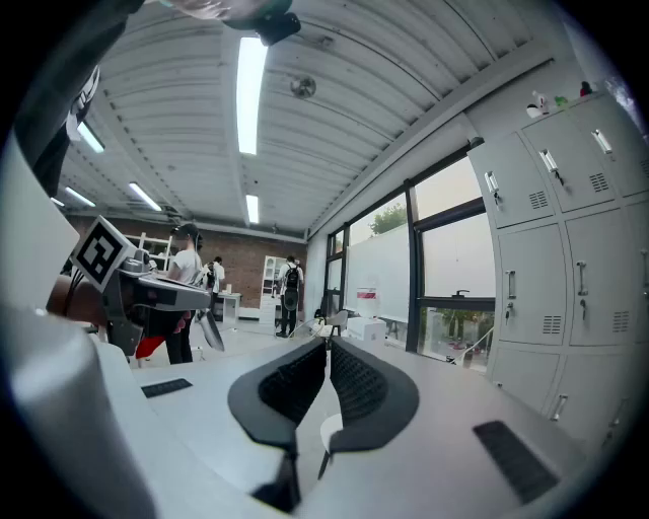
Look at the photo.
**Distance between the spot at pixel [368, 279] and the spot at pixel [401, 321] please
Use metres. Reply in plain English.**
Measured point to point, the spot at pixel [368, 279] and the spot at pixel [401, 321] are 0.83 metres apart.

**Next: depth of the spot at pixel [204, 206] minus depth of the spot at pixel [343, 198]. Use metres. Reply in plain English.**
Taking the spot at pixel [343, 198] as the reference, the spot at pixel [204, 206] is farther away by 0.53 metres.

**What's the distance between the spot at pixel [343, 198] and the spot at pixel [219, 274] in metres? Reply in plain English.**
Straight-line distance, the spot at pixel [343, 198] to the spot at pixel [219, 274]: 3.36 metres.

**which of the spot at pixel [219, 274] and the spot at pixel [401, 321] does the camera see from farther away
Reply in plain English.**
For the spot at pixel [219, 274] versus the spot at pixel [401, 321], the deeper object is the spot at pixel [219, 274].

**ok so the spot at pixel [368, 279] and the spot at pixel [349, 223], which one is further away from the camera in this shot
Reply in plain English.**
Of the spot at pixel [368, 279] and the spot at pixel [349, 223], the one farther from the camera is the spot at pixel [349, 223].

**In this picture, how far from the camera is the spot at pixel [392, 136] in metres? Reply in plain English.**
From where the picture was taken, the spot at pixel [392, 136] is about 1.55 metres away.

